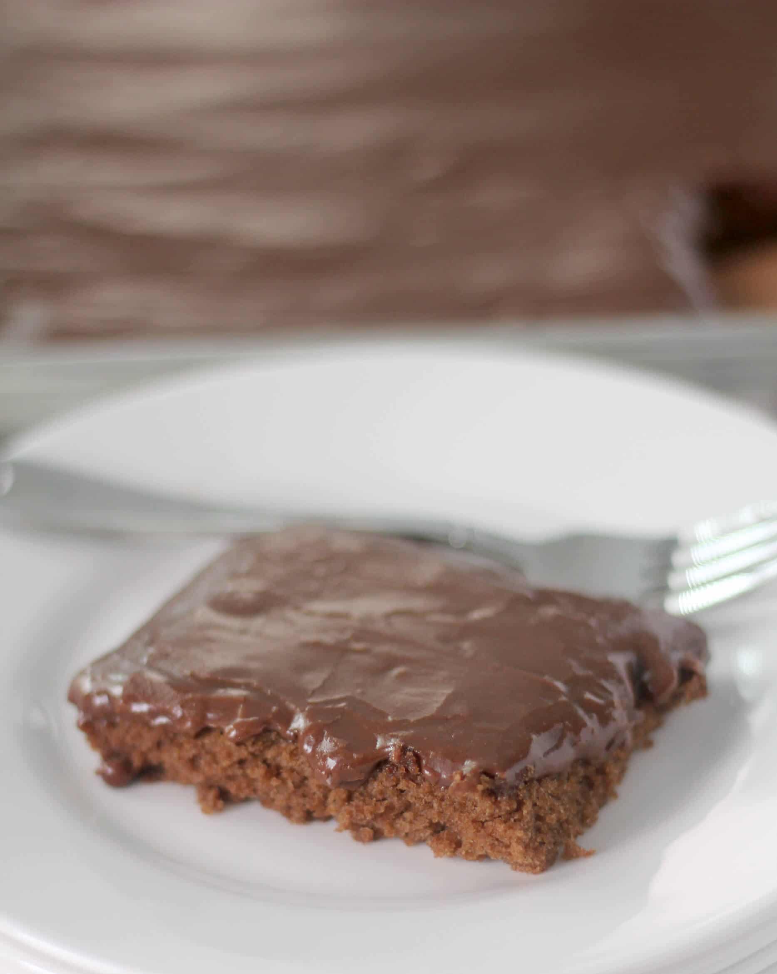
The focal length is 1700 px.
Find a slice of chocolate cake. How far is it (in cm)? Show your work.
Pixel: (390, 693)
Edges: (74, 679), (701, 693)
Apparent size = sqrt((701 - 74)^2 + (693 - 679)^2) = 627 px
Actual size: about 9.5 cm
Depth = focal length * actual size / apparent size = 1700 * 9.5 / 627 = 25.8 cm
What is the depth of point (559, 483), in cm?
33.3
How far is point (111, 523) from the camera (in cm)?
32.7
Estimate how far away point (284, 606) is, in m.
0.273
